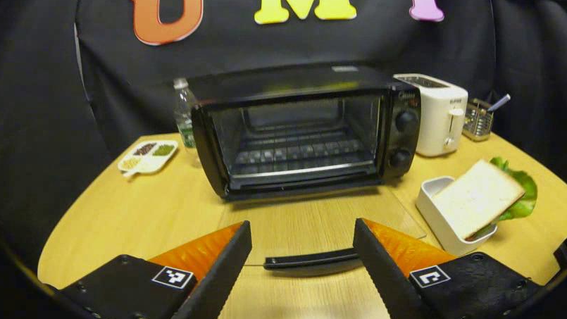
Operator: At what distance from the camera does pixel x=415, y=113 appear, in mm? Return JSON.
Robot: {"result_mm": 281}
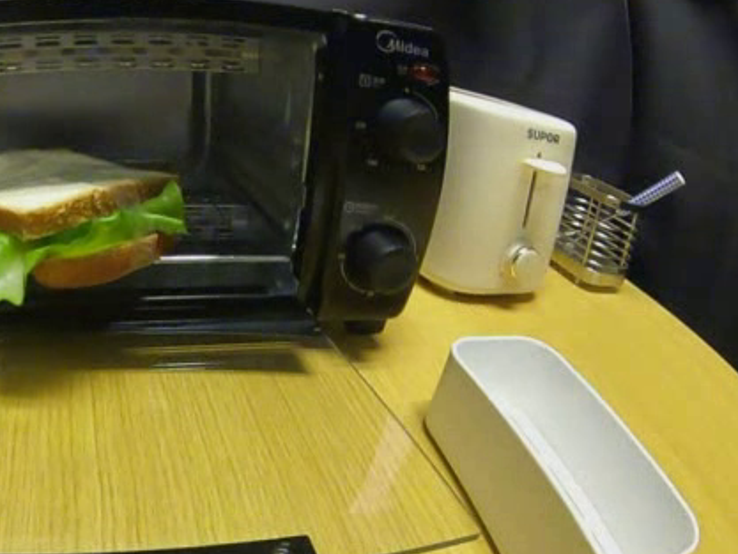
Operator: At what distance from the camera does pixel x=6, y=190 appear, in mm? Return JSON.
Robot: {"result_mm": 212}
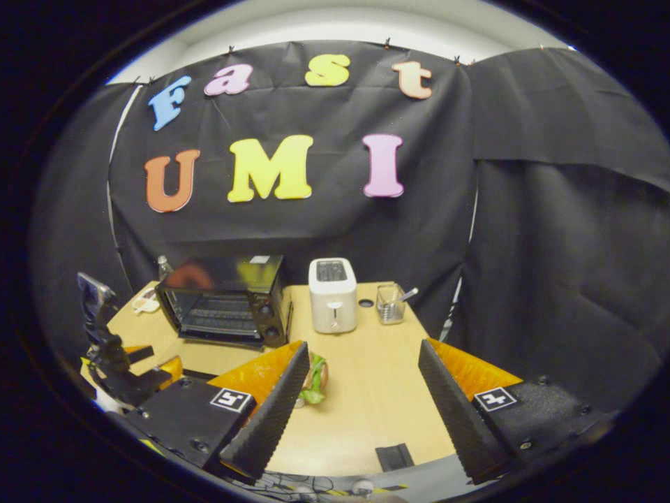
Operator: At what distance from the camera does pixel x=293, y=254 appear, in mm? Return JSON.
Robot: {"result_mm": 924}
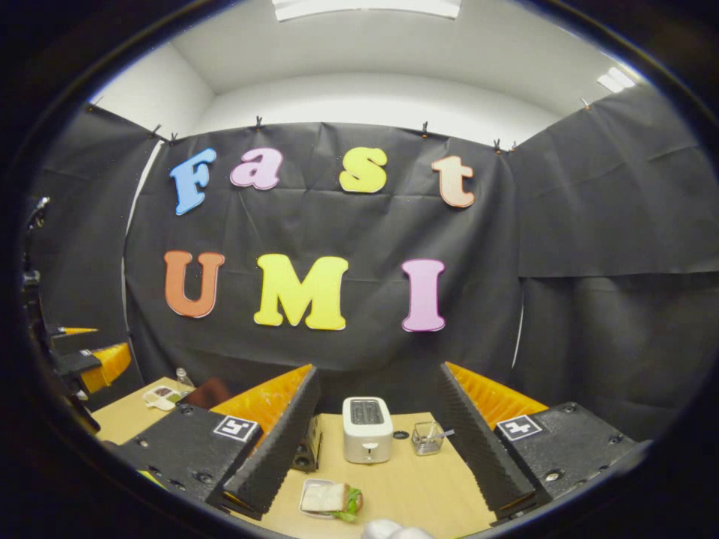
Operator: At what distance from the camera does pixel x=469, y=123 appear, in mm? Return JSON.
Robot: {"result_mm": 987}
